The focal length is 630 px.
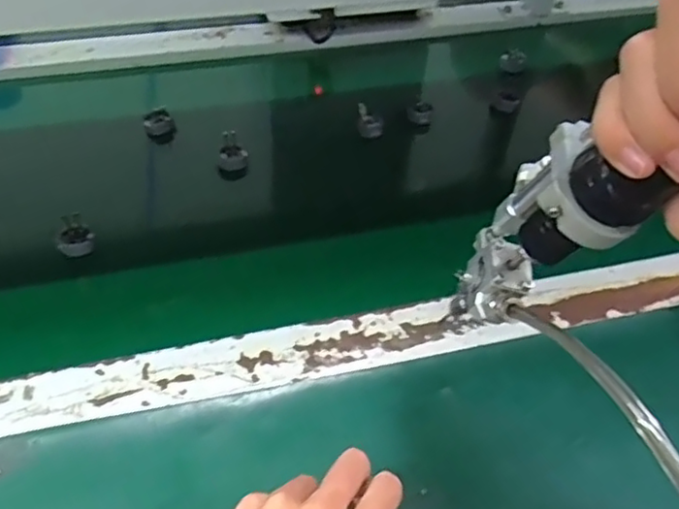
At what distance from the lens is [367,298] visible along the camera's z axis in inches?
22.43

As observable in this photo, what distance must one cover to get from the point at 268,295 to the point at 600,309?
0.265 meters

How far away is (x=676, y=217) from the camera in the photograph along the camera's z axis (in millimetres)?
226

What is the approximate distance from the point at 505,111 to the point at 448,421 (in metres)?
0.422

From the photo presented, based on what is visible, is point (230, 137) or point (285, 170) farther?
point (285, 170)

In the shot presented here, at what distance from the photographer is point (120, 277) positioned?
479mm

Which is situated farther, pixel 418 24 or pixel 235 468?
pixel 418 24

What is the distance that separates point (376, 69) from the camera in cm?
88.5

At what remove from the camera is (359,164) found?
0.942 meters

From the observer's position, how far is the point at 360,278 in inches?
22.36

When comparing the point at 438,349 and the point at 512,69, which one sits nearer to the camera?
the point at 438,349

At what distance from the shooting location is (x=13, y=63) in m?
0.692

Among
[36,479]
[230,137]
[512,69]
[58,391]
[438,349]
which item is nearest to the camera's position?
[36,479]

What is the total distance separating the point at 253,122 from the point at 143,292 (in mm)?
447

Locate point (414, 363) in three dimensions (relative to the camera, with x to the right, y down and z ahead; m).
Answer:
(0.053, 0.077, 0.454)

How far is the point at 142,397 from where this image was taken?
0.419 m

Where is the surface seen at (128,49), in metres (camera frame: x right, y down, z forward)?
(-0.251, -0.243, 0.740)

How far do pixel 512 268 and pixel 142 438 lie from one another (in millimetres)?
252

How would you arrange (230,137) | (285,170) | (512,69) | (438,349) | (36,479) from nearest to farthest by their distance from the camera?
1. (36,479)
2. (438,349)
3. (230,137)
4. (512,69)
5. (285,170)

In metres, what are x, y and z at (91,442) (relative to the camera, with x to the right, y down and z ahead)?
(-0.154, 0.117, 0.388)

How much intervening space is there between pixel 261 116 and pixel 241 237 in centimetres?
19.4

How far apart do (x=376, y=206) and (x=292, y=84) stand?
24.9 cm

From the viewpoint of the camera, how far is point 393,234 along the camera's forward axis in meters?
0.578
